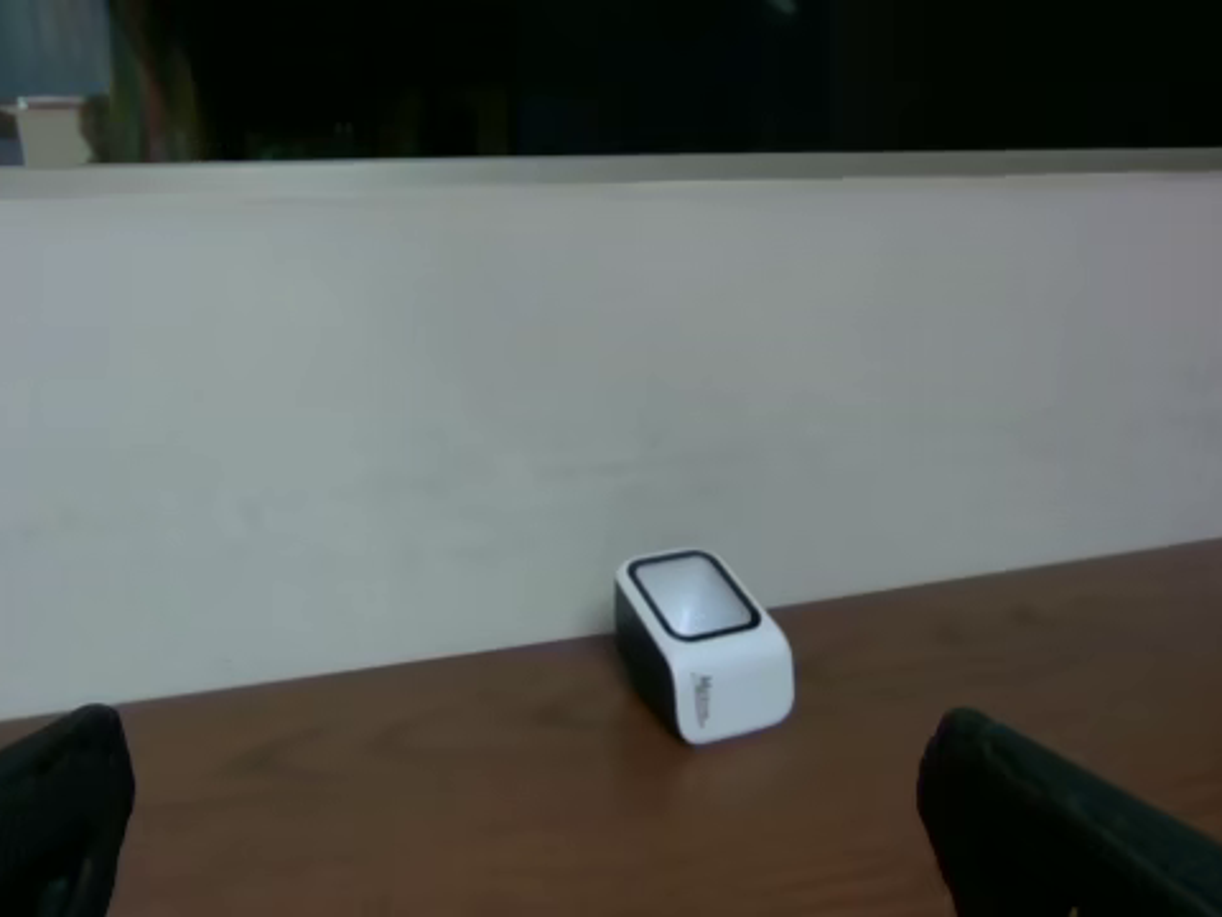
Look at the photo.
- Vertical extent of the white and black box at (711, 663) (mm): 86
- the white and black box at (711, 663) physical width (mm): 107
